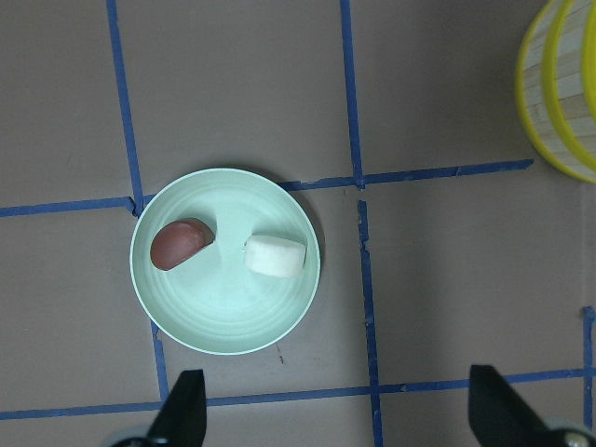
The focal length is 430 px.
Is the surface at <241, 59> nearer than 22 centimetres to the camera or not?
Answer: no
Is the surface at <268, 374> nearer than 20 centimetres to the camera or not?
Answer: no
Is the surface at <368, 331> nearer than 100 centimetres to the camera or not?
Answer: yes
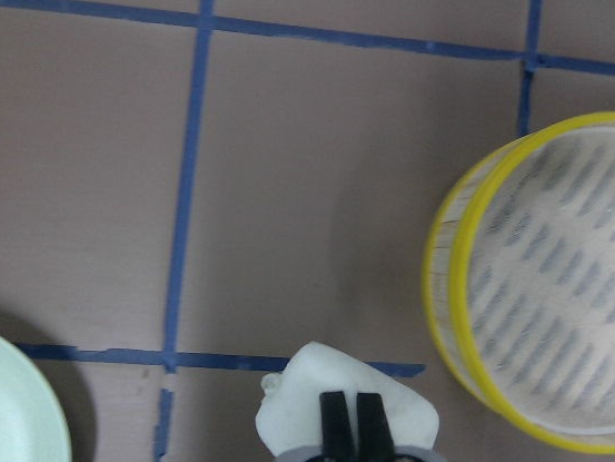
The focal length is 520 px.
Is the surface at <527, 323> nearer than 62 centimetres to the camera or not?
Answer: yes
Is the surface at <389, 1> nearer than 20 centimetres to the camera or not?
Answer: no
Is the surface at <345, 204> nearer than 20 centimetres to the camera or not?
Answer: no
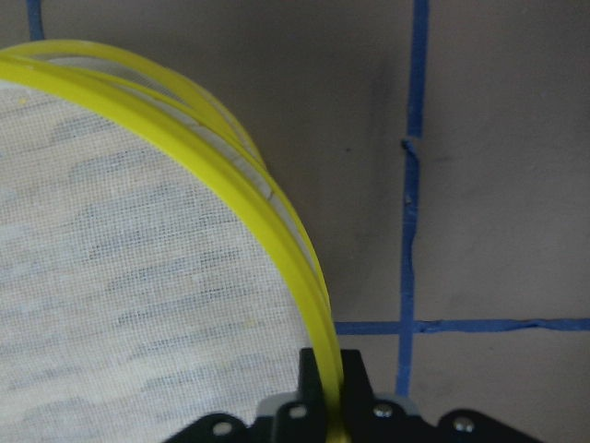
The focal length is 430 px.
Is the surface at <383, 241> nearer than 20 centimetres to the camera or not?
Answer: no
Is the surface at <403, 166> nearer than 63 centimetres to the camera or not?
Answer: yes
Is the surface at <491, 189> nearer than 12 centimetres to the camera or not?
Answer: no
